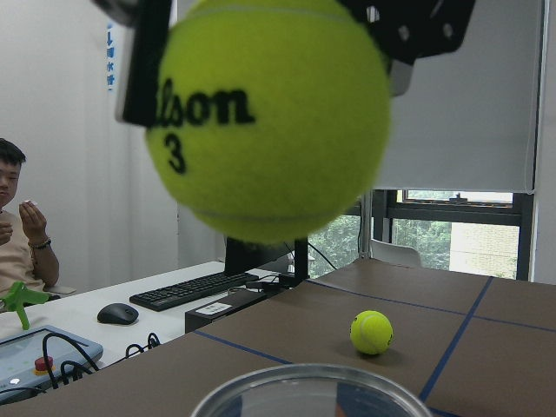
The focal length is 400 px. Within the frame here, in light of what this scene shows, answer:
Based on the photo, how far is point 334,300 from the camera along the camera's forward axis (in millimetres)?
923

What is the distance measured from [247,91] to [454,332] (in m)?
0.79

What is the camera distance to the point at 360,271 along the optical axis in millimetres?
1199

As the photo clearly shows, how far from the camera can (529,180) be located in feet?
7.41

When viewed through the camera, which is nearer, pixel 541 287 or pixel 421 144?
pixel 541 287

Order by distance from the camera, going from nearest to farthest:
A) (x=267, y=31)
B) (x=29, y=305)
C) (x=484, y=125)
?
1. (x=267, y=31)
2. (x=29, y=305)
3. (x=484, y=125)

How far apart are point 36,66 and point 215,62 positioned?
2.71 m

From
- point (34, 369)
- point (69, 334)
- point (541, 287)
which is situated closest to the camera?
point (34, 369)

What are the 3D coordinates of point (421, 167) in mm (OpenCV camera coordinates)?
(910, -272, 2554)

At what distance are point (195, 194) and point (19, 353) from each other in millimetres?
901

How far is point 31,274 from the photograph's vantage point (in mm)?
1568

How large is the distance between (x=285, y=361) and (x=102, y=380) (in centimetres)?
26.0

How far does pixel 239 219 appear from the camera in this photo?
0.317 ft

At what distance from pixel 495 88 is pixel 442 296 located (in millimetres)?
1834

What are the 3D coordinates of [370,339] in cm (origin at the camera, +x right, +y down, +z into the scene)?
(14.4, 20.1, 62.7)

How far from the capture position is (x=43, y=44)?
7.585 ft

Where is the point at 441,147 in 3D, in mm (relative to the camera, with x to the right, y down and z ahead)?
(1009, -389, 2486)

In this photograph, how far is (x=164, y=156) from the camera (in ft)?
0.31

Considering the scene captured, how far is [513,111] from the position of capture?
7.460ft

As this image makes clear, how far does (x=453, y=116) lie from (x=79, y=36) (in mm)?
2340

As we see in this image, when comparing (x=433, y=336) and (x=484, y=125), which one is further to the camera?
(x=484, y=125)

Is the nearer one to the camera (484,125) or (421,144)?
(484,125)

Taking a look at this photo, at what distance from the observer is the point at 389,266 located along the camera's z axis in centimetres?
126.9
